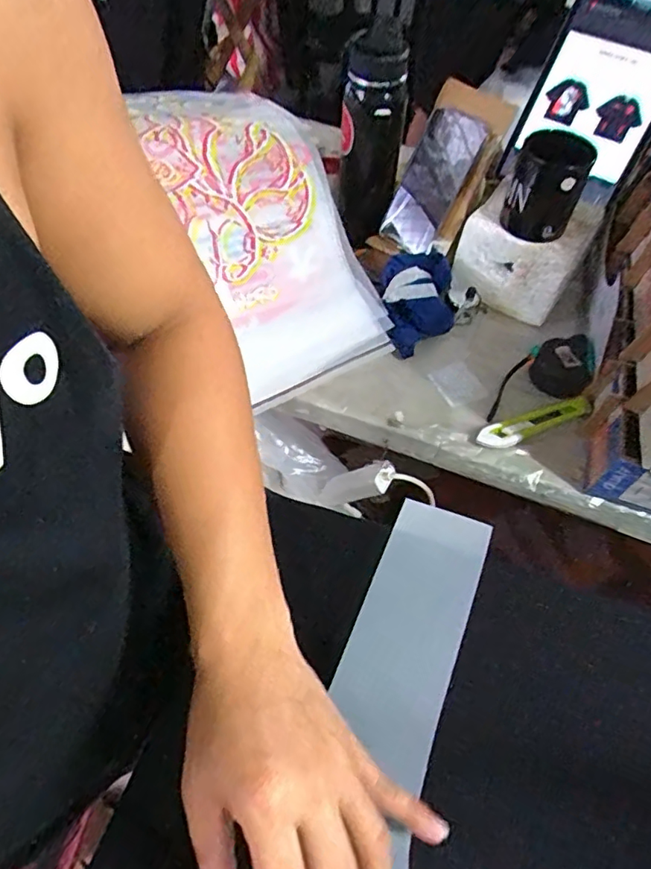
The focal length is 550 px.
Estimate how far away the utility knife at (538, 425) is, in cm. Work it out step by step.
Edge pixels: (476, 444), (590, 406)
Real size across the view ≈ 13.6 cm
Apparent size = √((590 - 476)² + (444 - 406)²) = 120 px
Distance from the camera = focal length · real size / apparent size = 550 · 13.6 / 120 = 62.3 cm
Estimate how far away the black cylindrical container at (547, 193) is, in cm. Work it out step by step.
Edge pixels: (566, 132), (523, 241)
Real size across the view ≈ 13.6 cm
Apparent size = √((566 - 523)² + (241 - 132)²) = 117 px
Distance from the camera = focal length · real size / apparent size = 550 · 13.6 / 117 = 63.9 cm
